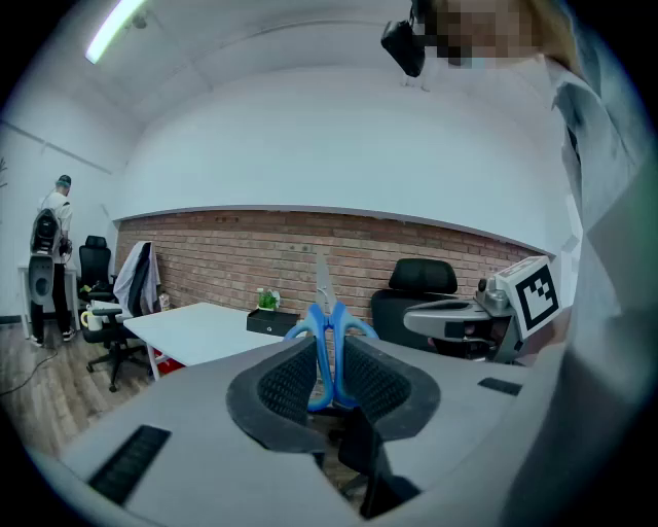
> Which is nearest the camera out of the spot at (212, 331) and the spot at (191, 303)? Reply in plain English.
It's the spot at (212, 331).
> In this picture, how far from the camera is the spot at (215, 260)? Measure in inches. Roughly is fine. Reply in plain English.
It's 41 inches away.
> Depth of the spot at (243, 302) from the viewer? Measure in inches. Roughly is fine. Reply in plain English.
I'd say 39 inches.
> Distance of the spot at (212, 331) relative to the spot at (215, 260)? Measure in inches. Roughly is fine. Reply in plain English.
~25 inches
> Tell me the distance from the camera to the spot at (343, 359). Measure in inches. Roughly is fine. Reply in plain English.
About 4 inches.
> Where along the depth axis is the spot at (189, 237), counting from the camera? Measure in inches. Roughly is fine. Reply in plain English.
Looks like 42 inches.
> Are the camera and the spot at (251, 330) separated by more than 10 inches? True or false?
True
